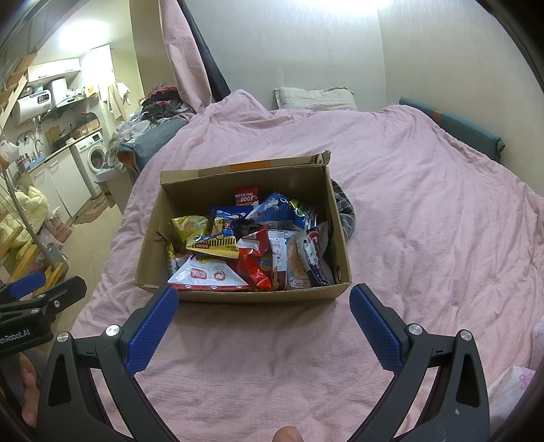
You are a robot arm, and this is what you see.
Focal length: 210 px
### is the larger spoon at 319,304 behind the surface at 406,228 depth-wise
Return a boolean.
no larger spoon in view

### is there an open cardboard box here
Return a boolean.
true

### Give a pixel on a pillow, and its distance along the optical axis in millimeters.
315,99, 1325 millimeters

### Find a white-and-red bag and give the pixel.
207,275

